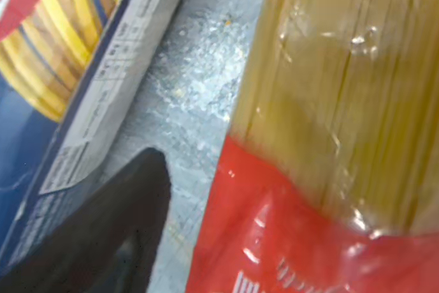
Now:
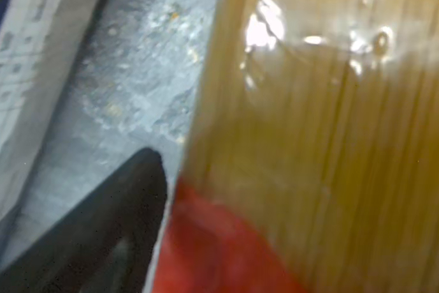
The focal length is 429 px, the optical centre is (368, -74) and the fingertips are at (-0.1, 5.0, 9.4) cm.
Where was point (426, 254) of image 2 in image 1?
[399, 183]
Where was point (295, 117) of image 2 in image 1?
[313, 87]
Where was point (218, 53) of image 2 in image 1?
[261, 43]
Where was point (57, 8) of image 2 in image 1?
[154, 9]
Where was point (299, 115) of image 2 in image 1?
[316, 86]
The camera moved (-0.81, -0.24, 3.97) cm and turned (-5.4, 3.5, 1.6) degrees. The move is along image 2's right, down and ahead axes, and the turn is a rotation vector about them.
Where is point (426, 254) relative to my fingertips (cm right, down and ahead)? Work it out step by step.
Match in image 1: (399, 183)
Lens distortion: small
Without the rotation = (399, 183) rotated by (5.4, -3.5, -1.6) degrees = (378, 130)
Parallax in y = 130 - 254 = -124 px
Pixels from centre = 130 - (-74) = 204 px
Depth = (focal length * move down - pixels from centre * move ahead) / parallax = (429 * (-0.24) - 204 * 3.97) / (-124) = (-102.96 - 809.88) / (-124) = -912.84 / (-124) = 7.4 cm
Right of the camera: about 1.0 cm
Down from the camera: about 5.3 cm
From the fingertips = (right, down, depth) - fingertips = (1.0, 5.3, 7.4) - (-0.1, 5.0, 9.4) = (1.1, 0.3, -2.0) cm
Is that point where the fingertips would close? yes
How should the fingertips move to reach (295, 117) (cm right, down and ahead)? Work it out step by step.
Match in image 1: (313, 87)
Lens distortion: small
Without the rotation = (313, 87) rotated by (5.4, -3.5, -1.6) degrees = (292, 45)
Parallax in y = 45 - 117 = -72 px
Pixels from centre = 45 - (-74) = 119 px
Depth = (focal length * move down - pixels from centre * move ahead) / parallax = (429 * (-0.24) - 119 * 3.97) / (-72) = (-102.96 - 472.43) / (-72) = -575.39 / (-72) = 8.0 cm
Right of the camera: about -1.4 cm
Down from the camera: about 3.3 cm
From the fingertips = (right, down, depth) - fingertips = (-1.4, 3.3, 8.0) - (-0.1, 5.0, 9.4) = (-1.3, -1.7, -1.4) cm
Is that point where the fingertips would close? no
